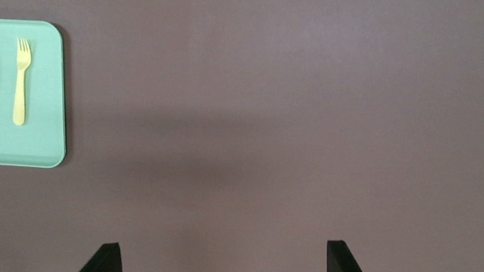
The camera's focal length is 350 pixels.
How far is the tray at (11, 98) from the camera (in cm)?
65.1
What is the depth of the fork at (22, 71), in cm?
63.9
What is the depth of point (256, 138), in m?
0.624
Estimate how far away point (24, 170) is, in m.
0.664
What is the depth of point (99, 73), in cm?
62.3
